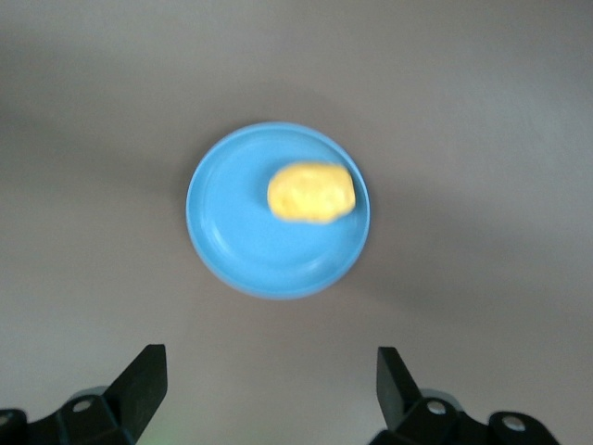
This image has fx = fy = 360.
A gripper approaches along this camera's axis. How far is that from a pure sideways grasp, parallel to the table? 70°
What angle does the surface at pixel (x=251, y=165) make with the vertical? 87°
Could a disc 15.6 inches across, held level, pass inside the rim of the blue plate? No
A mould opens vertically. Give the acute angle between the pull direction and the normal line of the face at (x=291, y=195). 12°
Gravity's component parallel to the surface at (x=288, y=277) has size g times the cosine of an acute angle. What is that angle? 70°
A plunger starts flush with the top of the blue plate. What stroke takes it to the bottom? 0.6 inches
